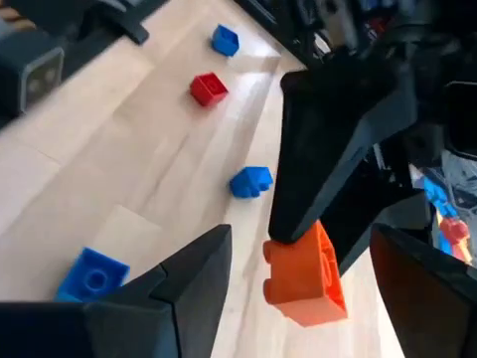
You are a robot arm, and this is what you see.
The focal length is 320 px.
toward the small blue block @ 252,180, the camera-relative depth direction for the small orange block @ 301,289: farther
If the robot picked up the red block @ 209,90, it would carry it to the small orange block @ 301,289 by moving it to the right in the frame.
In image terms, to be aligned with the gripper, the small blue block @ 252,180 must travel to the right.
Along the image's vertical axis, the small blue block @ 252,180 is displaced from the small orange block @ 301,289 in this direction: up.
Pushing the small orange block @ 301,289 to the red block @ 209,90 moves it, in depth from the camera, farther
The vertical direction in the picture that takes the red block @ 209,90 to the small blue block @ 252,180 is down.
